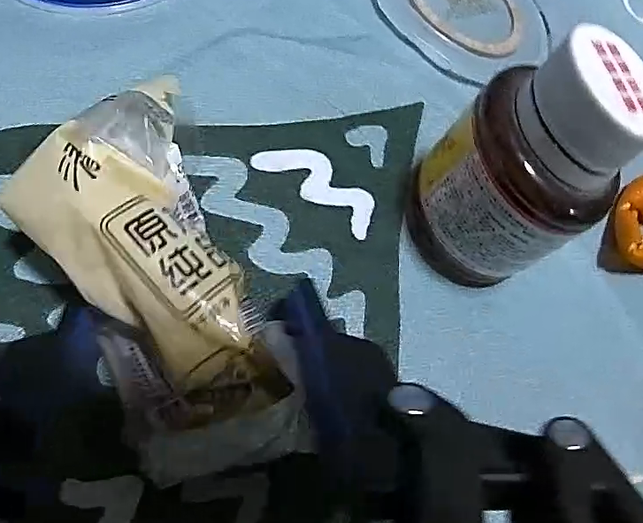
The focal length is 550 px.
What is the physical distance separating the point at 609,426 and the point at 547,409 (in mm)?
30

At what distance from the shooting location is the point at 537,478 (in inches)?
3.10

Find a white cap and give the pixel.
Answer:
(597, 98)

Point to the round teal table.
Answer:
[285,25]

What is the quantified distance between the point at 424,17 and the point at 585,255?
10.1cm

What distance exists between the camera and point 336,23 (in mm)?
169

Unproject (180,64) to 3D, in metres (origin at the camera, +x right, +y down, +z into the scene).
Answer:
(-0.040, -0.057, 0.147)

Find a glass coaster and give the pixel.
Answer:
(457,3)

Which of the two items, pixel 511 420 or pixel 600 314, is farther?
pixel 600 314

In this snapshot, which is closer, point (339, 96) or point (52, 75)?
point (52, 75)

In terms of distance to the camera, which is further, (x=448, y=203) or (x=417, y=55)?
(x=417, y=55)

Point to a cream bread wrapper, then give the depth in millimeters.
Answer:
(143, 237), 98 millimeters

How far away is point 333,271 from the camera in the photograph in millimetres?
142

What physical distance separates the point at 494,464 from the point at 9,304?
108 millimetres

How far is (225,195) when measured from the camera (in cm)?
13.9

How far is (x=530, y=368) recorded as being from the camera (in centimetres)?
15.2

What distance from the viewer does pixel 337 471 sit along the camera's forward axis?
7.7 centimetres

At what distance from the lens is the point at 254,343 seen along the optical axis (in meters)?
0.10

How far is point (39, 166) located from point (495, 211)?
100mm

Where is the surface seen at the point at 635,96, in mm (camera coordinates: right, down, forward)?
(69, -31, 99)

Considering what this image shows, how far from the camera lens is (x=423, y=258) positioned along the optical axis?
5.97 inches
